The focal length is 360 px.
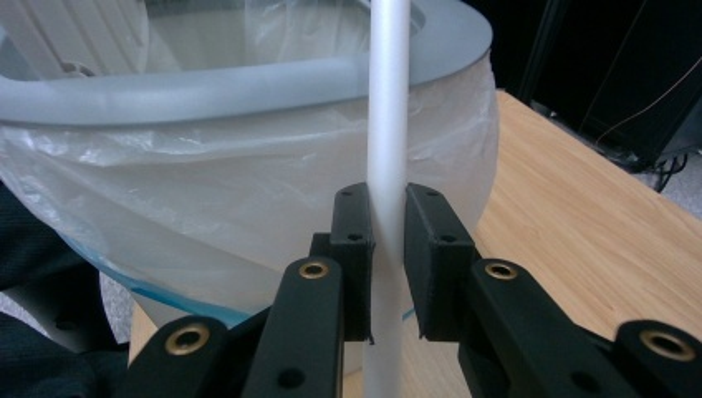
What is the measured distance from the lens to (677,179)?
1383 millimetres

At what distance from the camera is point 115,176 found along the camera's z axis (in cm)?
10.2

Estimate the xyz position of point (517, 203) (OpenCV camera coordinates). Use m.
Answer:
(0.200, 0.006, 0.430)

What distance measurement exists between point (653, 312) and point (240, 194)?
0.386 meters

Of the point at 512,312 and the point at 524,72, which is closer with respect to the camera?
the point at 512,312

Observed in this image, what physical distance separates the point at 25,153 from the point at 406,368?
274 millimetres

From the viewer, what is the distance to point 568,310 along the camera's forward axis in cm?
32.3

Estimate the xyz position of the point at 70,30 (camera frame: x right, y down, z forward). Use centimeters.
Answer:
(-9.7, -5.8, 12.4)

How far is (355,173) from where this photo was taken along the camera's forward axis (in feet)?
0.330

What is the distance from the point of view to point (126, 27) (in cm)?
18.1

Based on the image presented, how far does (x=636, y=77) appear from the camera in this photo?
1.261 metres

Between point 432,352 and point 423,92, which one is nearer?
point 423,92

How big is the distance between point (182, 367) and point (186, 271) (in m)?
0.085

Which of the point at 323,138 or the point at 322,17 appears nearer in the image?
the point at 323,138

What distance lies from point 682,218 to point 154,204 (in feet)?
1.758

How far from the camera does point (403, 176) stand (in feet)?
0.323

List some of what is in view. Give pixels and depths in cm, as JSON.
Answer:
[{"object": "crinkled translucent liner bag", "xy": [250, 218], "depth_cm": 11.9}]

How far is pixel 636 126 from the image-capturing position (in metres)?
1.343
